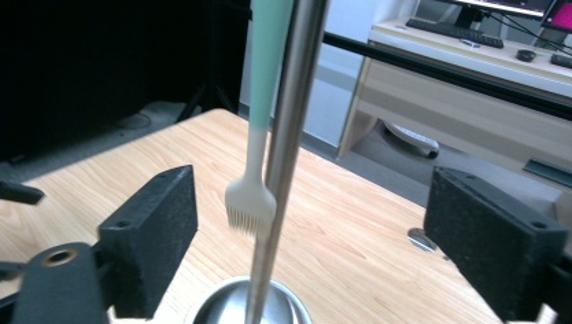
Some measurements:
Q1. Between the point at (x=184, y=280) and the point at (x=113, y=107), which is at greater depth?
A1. The point at (x=113, y=107) is further.

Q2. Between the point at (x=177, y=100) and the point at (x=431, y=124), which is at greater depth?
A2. The point at (x=177, y=100) is further.

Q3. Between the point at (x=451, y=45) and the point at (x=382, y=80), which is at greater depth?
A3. The point at (x=382, y=80) is further.

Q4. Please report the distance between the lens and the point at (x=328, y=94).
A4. Maybe 5.3 feet.

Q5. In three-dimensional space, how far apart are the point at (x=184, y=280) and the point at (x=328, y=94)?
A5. Somewhere around 4.6 feet.

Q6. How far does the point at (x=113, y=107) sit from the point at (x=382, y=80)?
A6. Around 4.5 feet, point to point.

